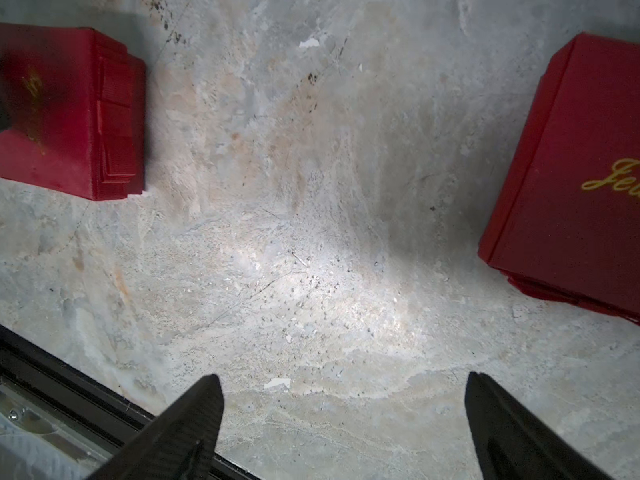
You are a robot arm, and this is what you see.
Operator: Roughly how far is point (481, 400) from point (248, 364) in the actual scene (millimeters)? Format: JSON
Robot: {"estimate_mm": 158}
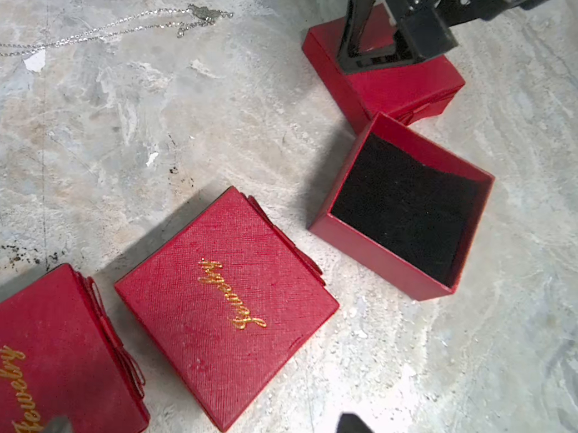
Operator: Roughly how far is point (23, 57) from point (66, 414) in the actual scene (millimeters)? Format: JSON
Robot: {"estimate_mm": 229}
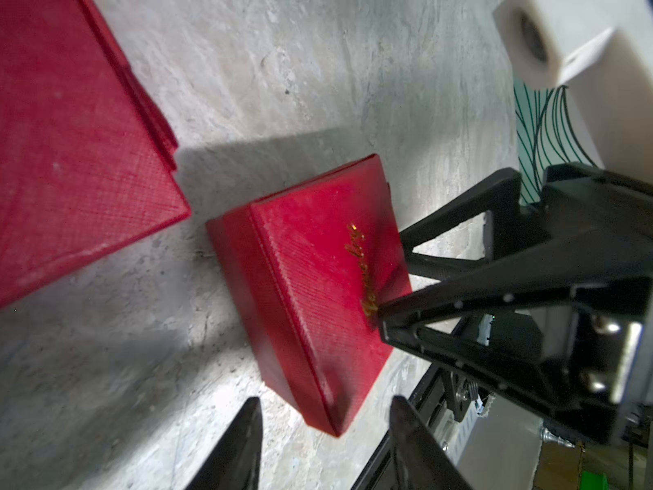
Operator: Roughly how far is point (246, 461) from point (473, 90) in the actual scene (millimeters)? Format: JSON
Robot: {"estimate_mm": 371}
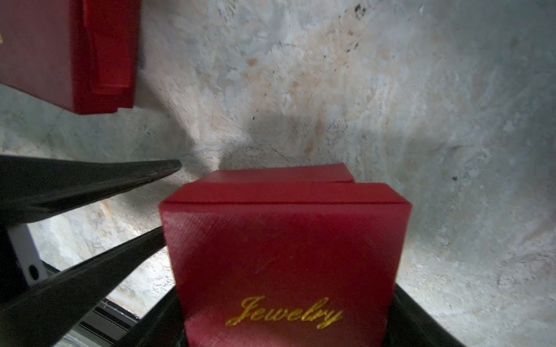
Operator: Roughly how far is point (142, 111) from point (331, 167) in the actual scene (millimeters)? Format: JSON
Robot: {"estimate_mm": 121}
